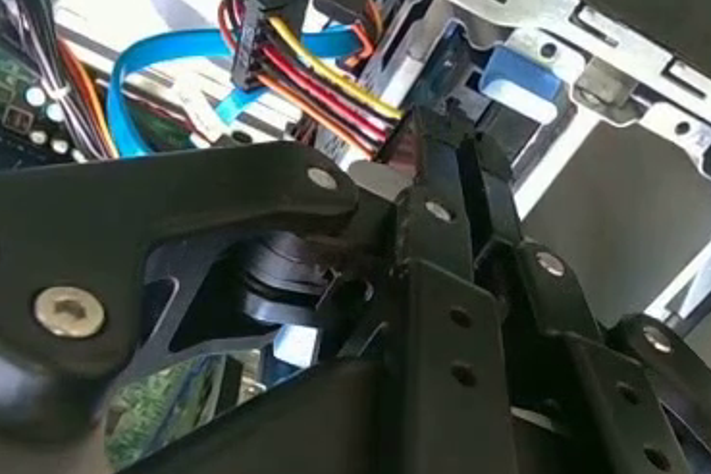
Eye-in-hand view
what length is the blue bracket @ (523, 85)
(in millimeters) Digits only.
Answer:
17
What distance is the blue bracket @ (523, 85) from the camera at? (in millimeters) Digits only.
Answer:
157
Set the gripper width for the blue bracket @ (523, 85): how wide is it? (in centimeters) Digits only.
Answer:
1
